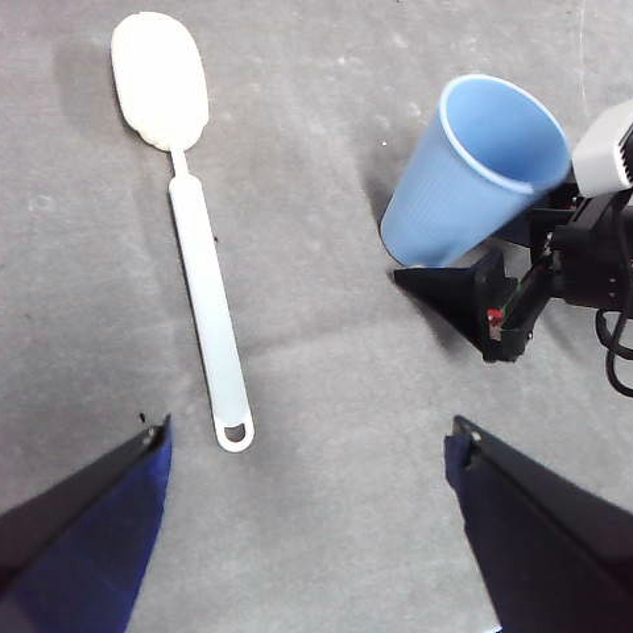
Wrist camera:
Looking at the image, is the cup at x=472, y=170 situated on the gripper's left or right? Right.
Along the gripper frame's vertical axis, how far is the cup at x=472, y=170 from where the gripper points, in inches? Up by 1.3 in.
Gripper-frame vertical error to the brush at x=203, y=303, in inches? Down by 1.4 in.
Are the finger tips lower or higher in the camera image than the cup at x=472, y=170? Lower.
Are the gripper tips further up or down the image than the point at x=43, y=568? Up.
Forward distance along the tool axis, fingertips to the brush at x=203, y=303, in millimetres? 190 mm.
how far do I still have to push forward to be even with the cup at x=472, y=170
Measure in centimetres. 20.3 cm.
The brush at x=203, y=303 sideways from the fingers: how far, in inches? Left by 2.3 in.
